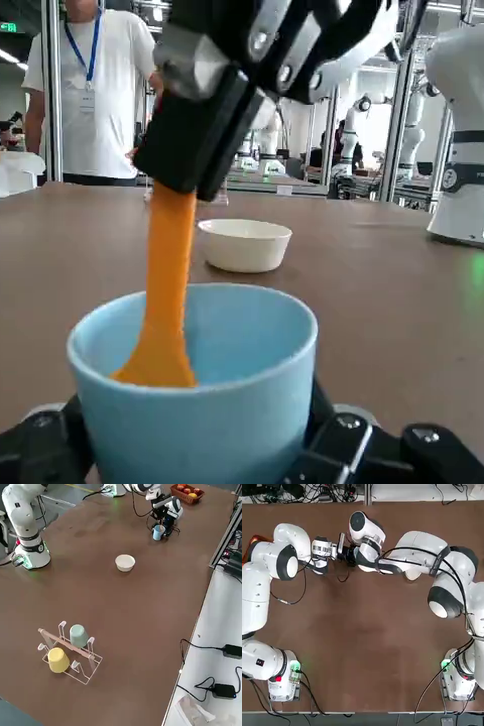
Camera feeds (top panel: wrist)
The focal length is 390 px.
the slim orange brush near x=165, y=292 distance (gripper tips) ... 5.7 cm.
